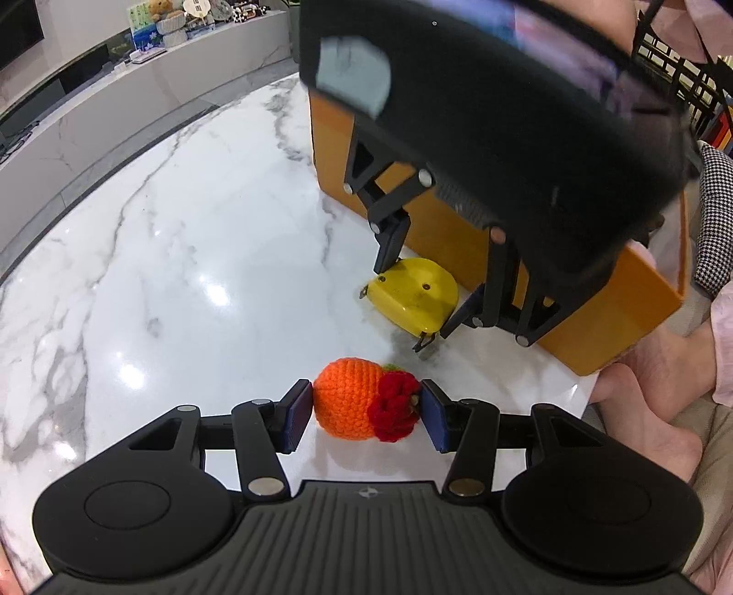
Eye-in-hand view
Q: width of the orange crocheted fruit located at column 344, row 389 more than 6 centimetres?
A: No
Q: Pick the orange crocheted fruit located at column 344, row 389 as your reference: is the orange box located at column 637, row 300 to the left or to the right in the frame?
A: right
